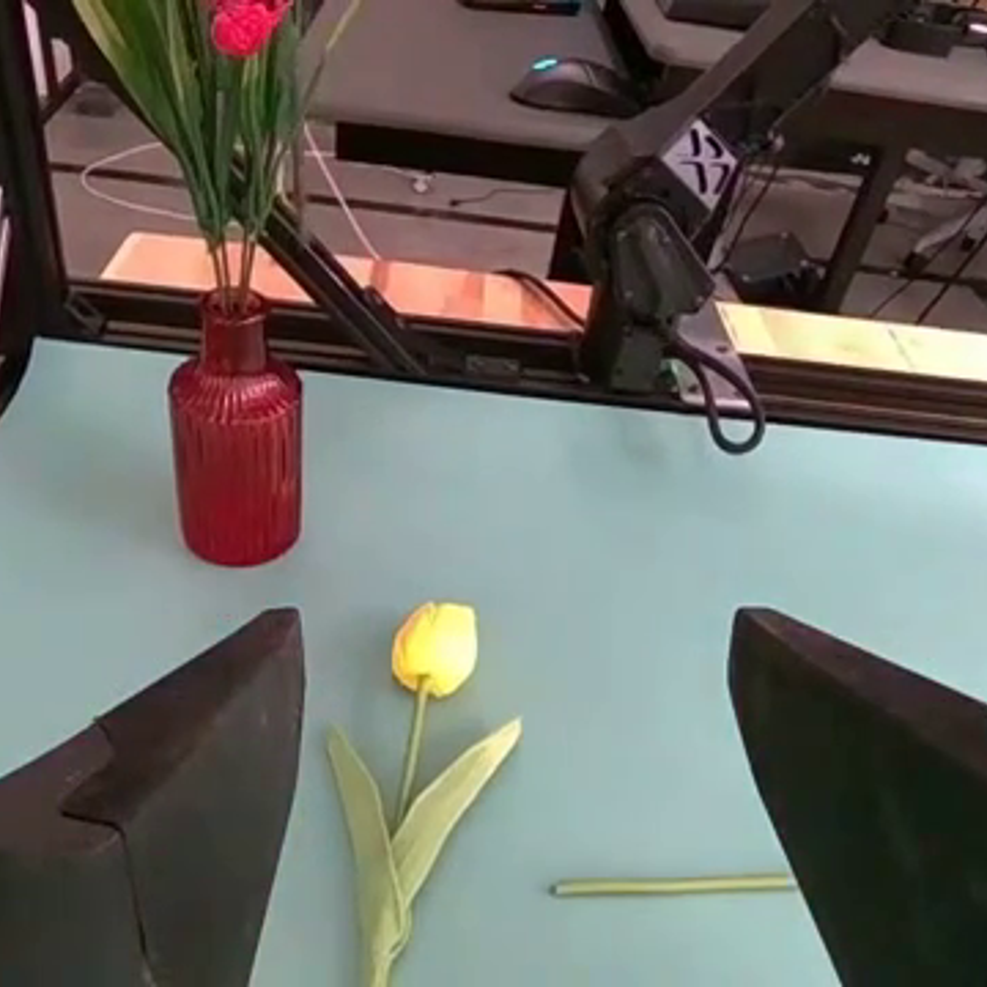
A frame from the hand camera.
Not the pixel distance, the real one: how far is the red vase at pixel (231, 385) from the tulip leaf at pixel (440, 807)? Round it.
That's roughly 19 cm.
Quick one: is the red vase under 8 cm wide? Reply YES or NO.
YES
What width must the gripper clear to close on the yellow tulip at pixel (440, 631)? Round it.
I'd estimate 3 cm.
